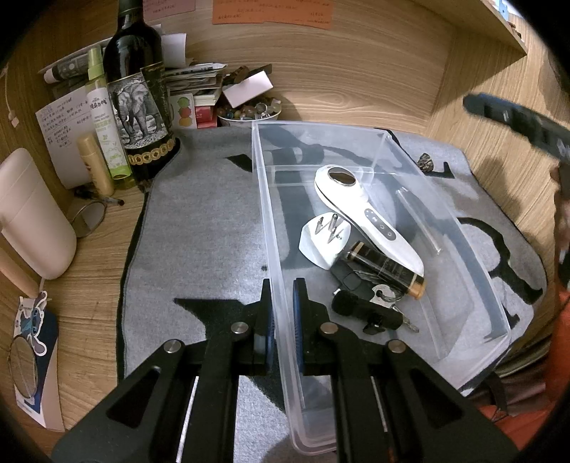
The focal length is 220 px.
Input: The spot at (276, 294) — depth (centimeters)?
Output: Its depth is about 9.9 cm.
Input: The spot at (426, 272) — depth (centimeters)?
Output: Its depth is about 19.2 cm.
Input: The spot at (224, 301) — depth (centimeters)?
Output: Its depth is about 16.3 cm.
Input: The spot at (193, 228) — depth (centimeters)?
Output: Its depth is about 20.6 cm.
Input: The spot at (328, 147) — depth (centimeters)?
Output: Its depth is about 23.6 cm.
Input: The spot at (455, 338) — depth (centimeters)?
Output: Its depth is about 14.7 cm.
